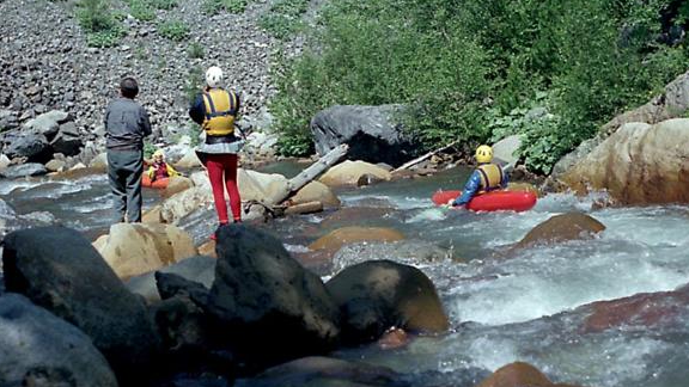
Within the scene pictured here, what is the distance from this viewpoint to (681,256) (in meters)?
7.70

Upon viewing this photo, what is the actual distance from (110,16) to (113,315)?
96.4ft

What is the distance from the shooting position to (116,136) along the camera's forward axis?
9.29 meters

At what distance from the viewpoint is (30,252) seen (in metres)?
5.07

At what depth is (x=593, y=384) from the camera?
495cm

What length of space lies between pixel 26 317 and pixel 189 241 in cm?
413

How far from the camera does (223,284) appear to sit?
562 cm

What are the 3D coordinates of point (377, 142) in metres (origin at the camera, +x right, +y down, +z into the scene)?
(0.65, -1.01, 17.68)

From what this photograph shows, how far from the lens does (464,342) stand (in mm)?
5788

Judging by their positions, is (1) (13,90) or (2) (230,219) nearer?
(2) (230,219)

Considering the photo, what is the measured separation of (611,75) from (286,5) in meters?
22.5

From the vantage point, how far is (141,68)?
1147 inches

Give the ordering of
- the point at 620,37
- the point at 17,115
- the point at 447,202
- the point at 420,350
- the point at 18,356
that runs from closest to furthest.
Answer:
1. the point at 18,356
2. the point at 420,350
3. the point at 447,202
4. the point at 620,37
5. the point at 17,115

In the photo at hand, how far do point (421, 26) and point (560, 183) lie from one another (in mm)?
9801

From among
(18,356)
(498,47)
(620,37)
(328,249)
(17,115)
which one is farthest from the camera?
(17,115)

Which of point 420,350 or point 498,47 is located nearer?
point 420,350

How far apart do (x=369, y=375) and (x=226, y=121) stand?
452cm

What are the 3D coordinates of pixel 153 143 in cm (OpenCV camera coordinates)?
(-519, -135, 2430)

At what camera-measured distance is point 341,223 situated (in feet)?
35.3

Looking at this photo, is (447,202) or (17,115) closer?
(447,202)

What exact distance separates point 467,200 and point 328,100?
1045cm

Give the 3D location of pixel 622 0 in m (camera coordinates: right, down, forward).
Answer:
(5.09, -3.54, 16.33)

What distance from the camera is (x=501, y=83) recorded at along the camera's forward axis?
1733 cm
